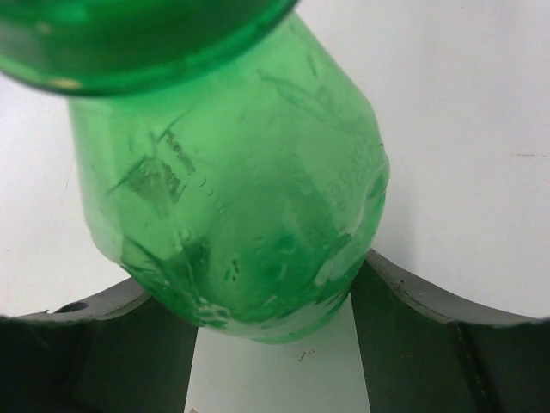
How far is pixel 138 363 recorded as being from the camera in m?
0.077

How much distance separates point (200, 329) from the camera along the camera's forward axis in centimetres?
16.4

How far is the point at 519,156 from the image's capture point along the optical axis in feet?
0.515

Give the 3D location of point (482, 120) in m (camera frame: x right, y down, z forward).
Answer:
(0.102, -0.044, 0.167)

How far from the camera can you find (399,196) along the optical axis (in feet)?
0.538

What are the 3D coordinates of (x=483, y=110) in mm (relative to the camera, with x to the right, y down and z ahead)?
(104, -50, 169)

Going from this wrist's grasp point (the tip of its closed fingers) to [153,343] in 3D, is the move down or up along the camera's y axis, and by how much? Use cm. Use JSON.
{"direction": "down", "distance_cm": 1.8}

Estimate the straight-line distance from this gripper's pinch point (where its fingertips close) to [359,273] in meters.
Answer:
0.040

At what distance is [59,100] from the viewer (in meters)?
0.252

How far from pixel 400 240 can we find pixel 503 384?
0.357 feet

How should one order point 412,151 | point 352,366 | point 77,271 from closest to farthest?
1. point 352,366
2. point 412,151
3. point 77,271

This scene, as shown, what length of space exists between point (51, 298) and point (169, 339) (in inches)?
5.42

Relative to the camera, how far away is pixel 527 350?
0.046m

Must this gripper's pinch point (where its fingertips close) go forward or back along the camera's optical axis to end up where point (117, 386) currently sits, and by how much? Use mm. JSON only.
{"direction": "back", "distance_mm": 80}

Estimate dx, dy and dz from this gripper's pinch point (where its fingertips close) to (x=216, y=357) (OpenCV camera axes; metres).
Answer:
(-0.028, 0.053, 0.008)

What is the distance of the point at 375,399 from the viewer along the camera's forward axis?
0.347 ft

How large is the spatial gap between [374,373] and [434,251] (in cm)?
6.8

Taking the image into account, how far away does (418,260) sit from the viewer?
0.151m

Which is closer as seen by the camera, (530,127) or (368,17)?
(530,127)

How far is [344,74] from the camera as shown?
0.645 feet

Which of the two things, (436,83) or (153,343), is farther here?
(436,83)

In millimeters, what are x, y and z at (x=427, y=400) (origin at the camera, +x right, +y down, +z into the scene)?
(33, 43, 74)

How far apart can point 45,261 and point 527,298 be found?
0.252m

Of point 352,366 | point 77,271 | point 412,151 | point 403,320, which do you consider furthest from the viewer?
point 77,271

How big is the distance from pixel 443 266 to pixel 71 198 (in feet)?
0.720

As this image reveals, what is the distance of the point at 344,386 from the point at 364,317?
0.043 metres

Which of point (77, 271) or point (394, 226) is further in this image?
point (77, 271)
